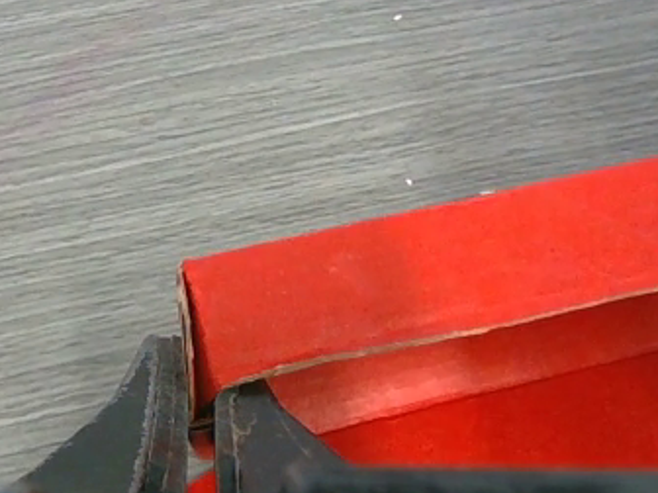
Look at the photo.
Prompt: i need the depth for the thin red wall at (490, 259)
Response: It's 0.123 metres away.

Prompt: I'd like to know which is nearer the camera: the spot at pixel (439, 75) or the spot at pixel (535, 394).
Response: The spot at pixel (535, 394) is closer.

Prompt: In this photo, does the spot at pixel (267, 302) lie less than 0.2 metres from the point the shot was taken from? (yes/no)
Response: Yes.

Prompt: how far is it the thin red wall at (490, 259) to the spot at pixel (584, 345)
Response: That's roughly 0.081 metres.

Prompt: How much is the distance from the spot at pixel (145, 118) to the spot at pixel (439, 75)?
Response: About 0.088 metres, straight-line.

Prompt: I'd like to know the distance between the spot at pixel (267, 302) and the spot at pixel (12, 55).
Response: Roughly 0.155 metres.

